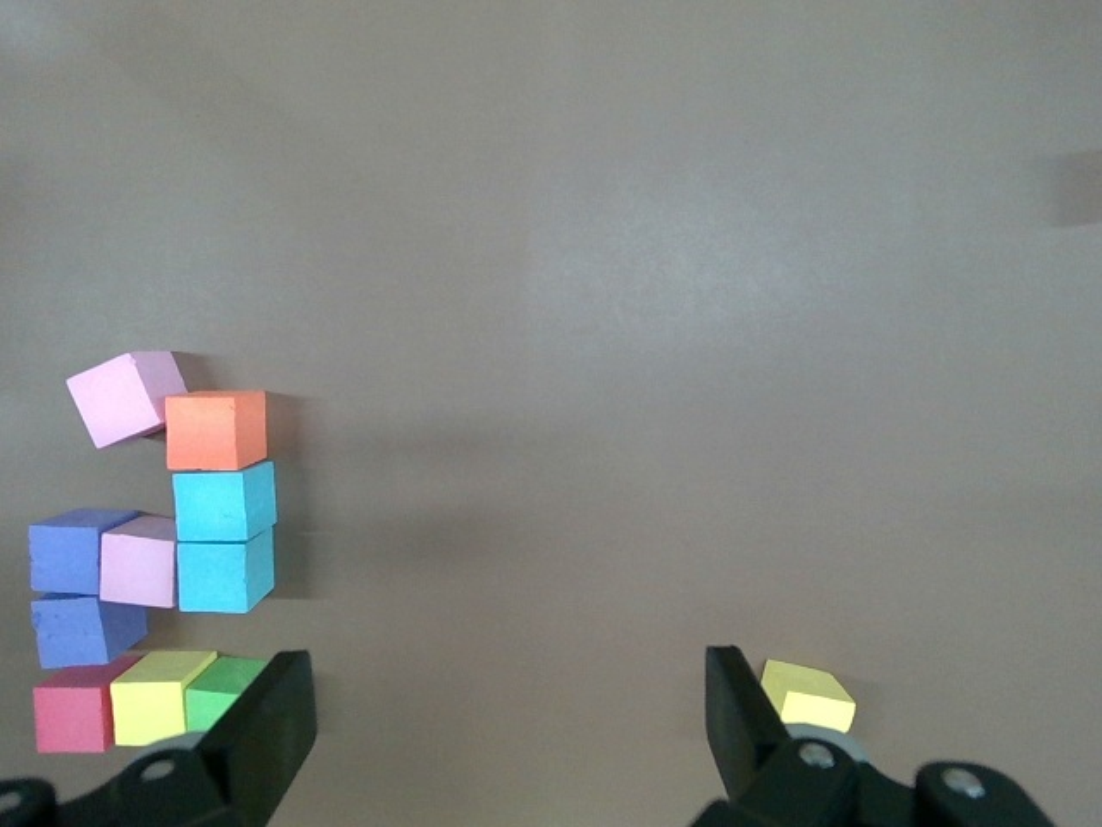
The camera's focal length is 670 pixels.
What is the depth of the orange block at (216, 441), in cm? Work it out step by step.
True size ≈ 6.5 cm
Endpoints: (216, 391), (216, 469)
Size in the image = 469 - 391 = 78 px
Depth = focal length * true size / size in the image = 670 * 6.5 / 78 = 55.8 cm
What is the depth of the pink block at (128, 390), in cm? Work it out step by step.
True size ≈ 6.4 cm
Endpoints: (115, 359), (145, 432)
Size in the image = sqrt((145 - 115)^2 + (432 - 359)^2) = 79 px
Depth = focal length * true size / size in the image = 670 * 6.4 / 79 = 54.3 cm
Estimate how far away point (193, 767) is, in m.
0.104
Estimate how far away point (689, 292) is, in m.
0.592
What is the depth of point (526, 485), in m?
0.614
